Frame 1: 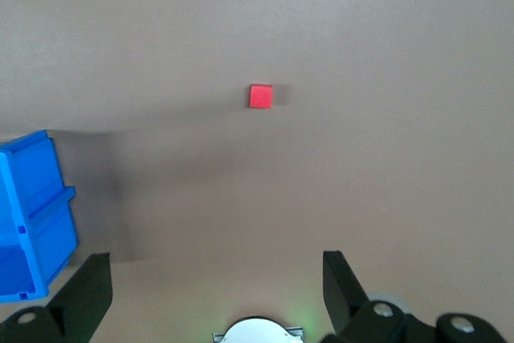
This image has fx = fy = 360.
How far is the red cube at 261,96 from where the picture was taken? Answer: 59.3cm, roughly.
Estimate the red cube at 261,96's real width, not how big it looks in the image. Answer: About 3.8cm, judging by the image.
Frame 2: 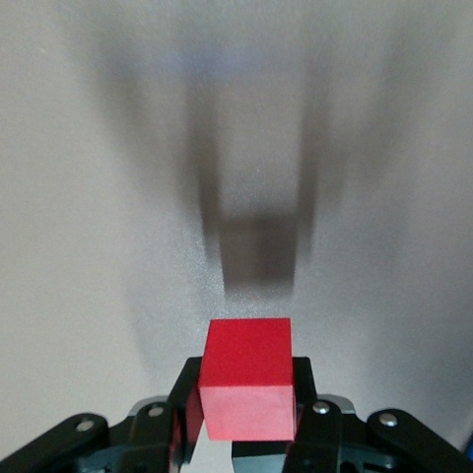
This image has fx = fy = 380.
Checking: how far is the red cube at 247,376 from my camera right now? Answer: Roughly 14.1cm.
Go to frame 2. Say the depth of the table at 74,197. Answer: Maybe 17.0cm.
